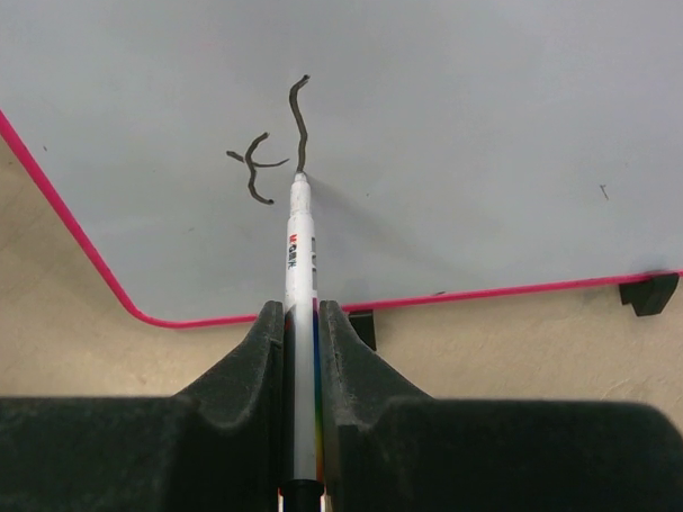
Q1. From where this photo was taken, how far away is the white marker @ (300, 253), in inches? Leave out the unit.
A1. 6.3

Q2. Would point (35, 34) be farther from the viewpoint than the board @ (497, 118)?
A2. No.

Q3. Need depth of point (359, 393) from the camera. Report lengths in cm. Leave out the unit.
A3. 8.1

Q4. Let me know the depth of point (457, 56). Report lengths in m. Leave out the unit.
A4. 0.166

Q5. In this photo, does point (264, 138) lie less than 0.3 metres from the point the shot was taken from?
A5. Yes.

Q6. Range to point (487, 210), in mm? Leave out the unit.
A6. 221

